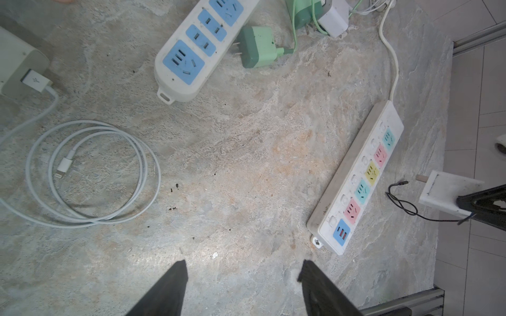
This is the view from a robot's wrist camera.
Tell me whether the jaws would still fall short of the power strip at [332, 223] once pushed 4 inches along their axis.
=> yes
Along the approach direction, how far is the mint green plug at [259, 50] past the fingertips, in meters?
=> About 0.210 meters.
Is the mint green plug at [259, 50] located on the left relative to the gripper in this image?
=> no
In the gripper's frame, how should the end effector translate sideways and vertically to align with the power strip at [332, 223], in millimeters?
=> Go 145 millimeters to the right and 125 millimeters down.
